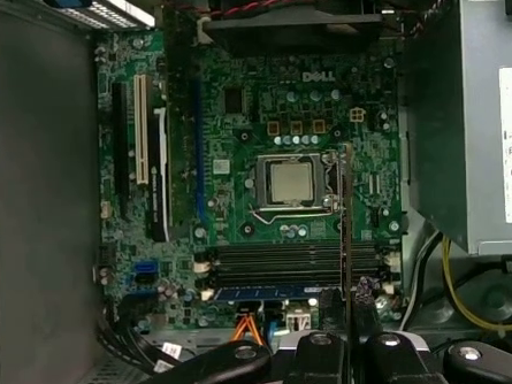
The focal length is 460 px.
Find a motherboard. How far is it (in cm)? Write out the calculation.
Pixel: (235, 159)
Opposite edges: (101, 180), (400, 177)
Size in pixels = √((400 − 101)² + (180 − 177)²) = 299 px
Physical size ≈ 24.2 cm
Depth = focal length × physical size / size in pixels = 460 × 24.2 / 299 = 37.2 cm
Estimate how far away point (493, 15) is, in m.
0.228
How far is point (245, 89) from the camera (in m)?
0.369
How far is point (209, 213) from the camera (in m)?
0.367
